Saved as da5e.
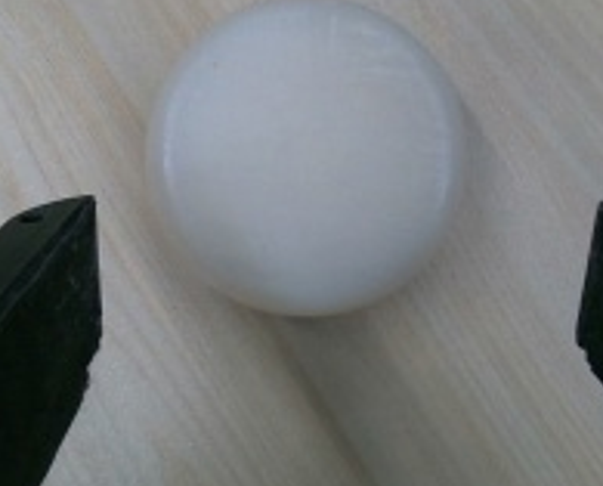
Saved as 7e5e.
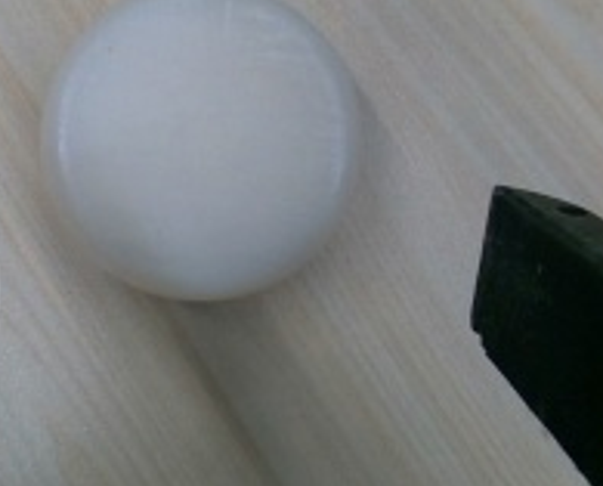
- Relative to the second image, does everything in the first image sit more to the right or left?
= right
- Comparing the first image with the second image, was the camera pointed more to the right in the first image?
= no
